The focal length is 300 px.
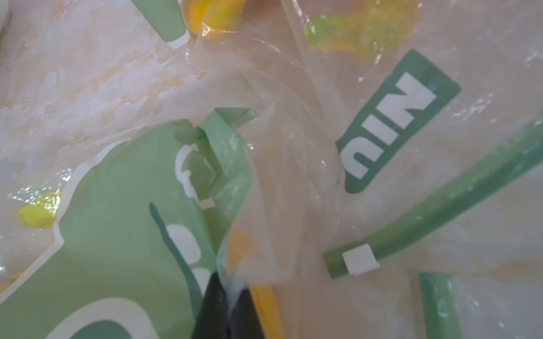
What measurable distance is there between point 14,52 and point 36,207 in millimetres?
149

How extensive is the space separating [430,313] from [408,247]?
0.094 feet

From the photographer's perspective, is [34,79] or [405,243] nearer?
[405,243]

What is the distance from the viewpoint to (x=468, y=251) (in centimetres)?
16.6

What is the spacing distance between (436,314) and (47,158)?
26.1cm

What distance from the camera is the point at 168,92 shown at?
20.8 centimetres

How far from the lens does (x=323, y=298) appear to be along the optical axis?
0.568ft

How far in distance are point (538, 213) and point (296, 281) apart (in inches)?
4.66

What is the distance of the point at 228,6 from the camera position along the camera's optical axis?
0.15 metres

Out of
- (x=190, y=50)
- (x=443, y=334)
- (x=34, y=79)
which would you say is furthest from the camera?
(x=34, y=79)

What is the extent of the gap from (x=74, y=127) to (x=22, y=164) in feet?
0.17

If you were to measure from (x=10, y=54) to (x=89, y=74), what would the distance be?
0.10 m

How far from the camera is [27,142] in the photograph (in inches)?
8.74

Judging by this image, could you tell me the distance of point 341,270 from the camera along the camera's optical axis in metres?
0.17

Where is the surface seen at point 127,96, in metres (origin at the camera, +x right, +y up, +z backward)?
(-0.111, 0.052, -0.213)

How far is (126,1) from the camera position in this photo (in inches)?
9.02

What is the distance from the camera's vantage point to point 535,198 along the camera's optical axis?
16.4 centimetres

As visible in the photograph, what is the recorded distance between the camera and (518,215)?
0.16 metres

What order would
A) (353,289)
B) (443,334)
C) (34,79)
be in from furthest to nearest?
(34,79) > (353,289) > (443,334)

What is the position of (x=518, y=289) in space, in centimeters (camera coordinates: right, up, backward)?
(10.9, -4.8, -16.1)

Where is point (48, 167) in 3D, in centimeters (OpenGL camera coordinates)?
(-17.1, 0.1, -21.1)

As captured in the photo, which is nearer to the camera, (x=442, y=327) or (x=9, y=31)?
(x=442, y=327)
